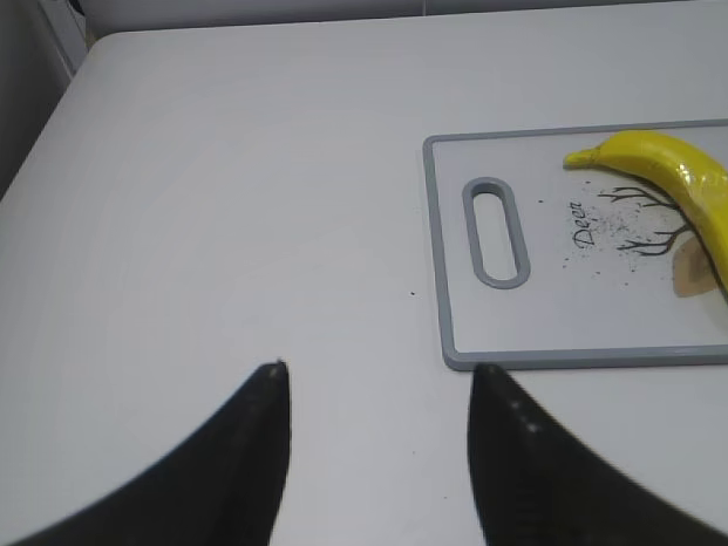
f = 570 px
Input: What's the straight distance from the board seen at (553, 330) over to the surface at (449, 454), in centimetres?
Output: Approximately 10.8 centimetres.
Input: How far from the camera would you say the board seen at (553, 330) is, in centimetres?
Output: Approximately 38.0 centimetres.
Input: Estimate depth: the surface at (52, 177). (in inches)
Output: Approximately 20.4 inches.
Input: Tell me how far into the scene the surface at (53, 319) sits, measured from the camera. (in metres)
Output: Approximately 0.422 metres.
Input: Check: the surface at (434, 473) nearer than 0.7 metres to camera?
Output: Yes.
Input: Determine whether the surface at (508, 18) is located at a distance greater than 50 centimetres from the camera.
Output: Yes.
